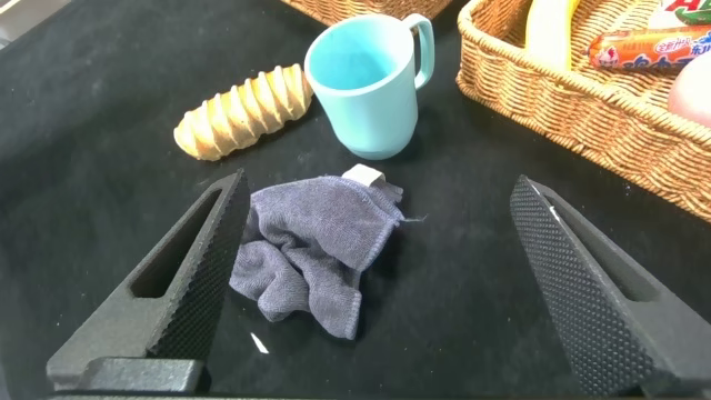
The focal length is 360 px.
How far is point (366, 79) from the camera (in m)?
0.30
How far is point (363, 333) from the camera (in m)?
0.26
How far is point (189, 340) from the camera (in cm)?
8.1
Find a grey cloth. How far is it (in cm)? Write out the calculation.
Position in the image: (324, 220)
Opposite edges: (300, 309), (335, 177)
Size in pixels = sqrt((335 - 300)**2 + (309 - 177)**2) = 137 px
Actual size ~ 9.7 cm
Distance from the camera = focal length * actual size / size in pixels = 360 * 9.7 / 137 = 25.5 cm
